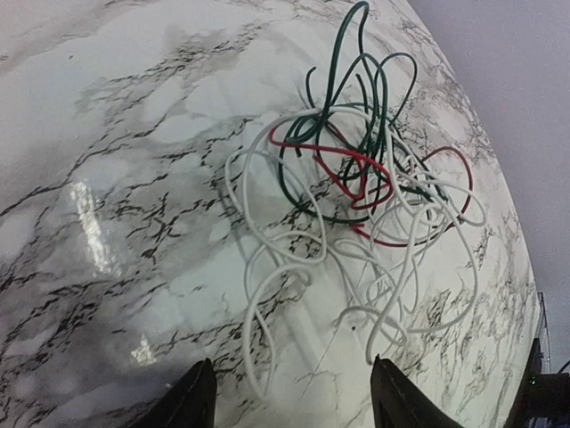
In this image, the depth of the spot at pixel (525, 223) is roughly 41 centimetres.
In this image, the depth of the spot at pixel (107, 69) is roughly 10 centimetres.
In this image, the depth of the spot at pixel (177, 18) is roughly 13 centimetres.
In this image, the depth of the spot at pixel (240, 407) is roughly 10 centimetres.
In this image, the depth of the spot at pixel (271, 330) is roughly 12 centimetres.
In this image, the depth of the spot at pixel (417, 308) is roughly 17 centimetres.
